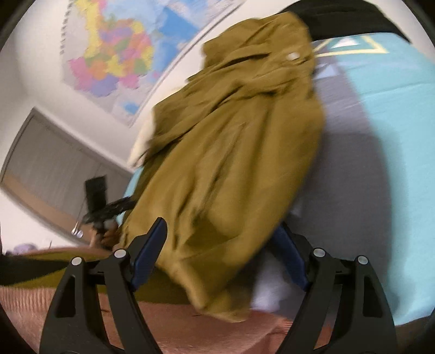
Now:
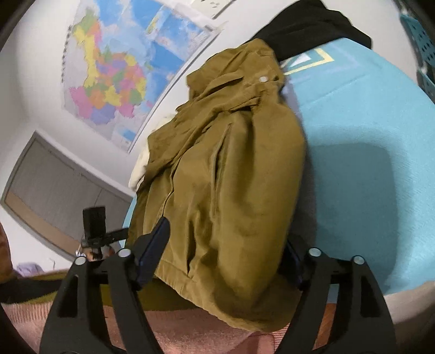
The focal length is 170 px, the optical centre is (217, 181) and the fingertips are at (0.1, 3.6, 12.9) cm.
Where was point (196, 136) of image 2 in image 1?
[212, 110]
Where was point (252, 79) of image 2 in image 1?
[279, 56]
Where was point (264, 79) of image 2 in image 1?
[293, 58]
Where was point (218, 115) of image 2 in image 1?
[238, 90]
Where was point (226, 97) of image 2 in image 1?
[248, 70]
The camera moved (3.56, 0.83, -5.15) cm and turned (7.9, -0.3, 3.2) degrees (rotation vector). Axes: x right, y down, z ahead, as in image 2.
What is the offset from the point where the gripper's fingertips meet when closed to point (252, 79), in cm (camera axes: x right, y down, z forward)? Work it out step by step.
Match in image 1: (279, 56)
Lens distortion: too large to triangulate
Depth ≈ 25.4 cm
Right of the camera ≈ 6.2 cm
Down from the camera ≈ -17.7 cm
From the fingertips = (right, down, depth) - fingertips = (6.2, -17.7, 25.4) - (0.1, 3.6, 12.9) = (6.1, -21.3, 12.5) cm
Is that point where the fingertips would close? no
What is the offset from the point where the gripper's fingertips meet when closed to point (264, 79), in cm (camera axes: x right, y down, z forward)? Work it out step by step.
Match in image 1: (293, 58)
Lens distortion: too large to triangulate
Depth ≈ 23.2 cm
Right of the camera ≈ 7.7 cm
Down from the camera ≈ -16.4 cm
From the fingertips = (right, down, depth) - fingertips = (7.7, -16.4, 23.2) - (0.1, 3.6, 12.9) = (7.6, -20.0, 10.3) cm
Is that point where the fingertips would close? no
